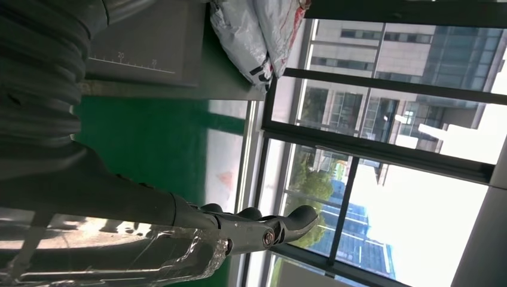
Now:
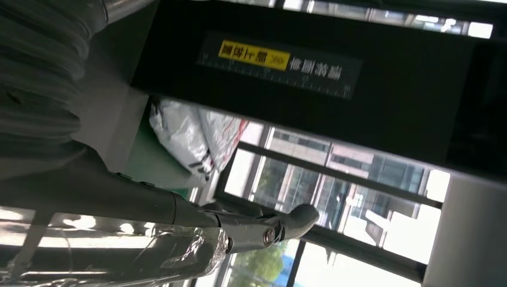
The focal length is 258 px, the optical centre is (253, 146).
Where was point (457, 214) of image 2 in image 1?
out of view
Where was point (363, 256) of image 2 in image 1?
[419, 165]
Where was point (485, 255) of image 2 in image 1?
out of view
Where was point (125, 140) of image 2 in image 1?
[196, 38]
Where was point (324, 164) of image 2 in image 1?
[371, 76]
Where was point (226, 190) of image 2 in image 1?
[272, 119]
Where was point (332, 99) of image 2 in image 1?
out of view
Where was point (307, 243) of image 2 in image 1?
[360, 160]
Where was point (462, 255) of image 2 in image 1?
out of view
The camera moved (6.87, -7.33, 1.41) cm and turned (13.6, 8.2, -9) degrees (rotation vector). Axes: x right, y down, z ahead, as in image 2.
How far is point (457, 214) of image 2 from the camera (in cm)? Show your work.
In image 1: out of view, so can't triangulate
Estimated depth ≈ 209.8 cm
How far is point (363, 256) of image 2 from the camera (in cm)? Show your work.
In image 1: (419, 165)
Lens distortion: small
Corrected for the turn = (419, 165) rotated by (-13.6, -8.2, 9) degrees = (369, 248)
Parallax in y = 248 - 256 = -8 px, too small to triangulate
Estimated depth ≈ 225.1 cm
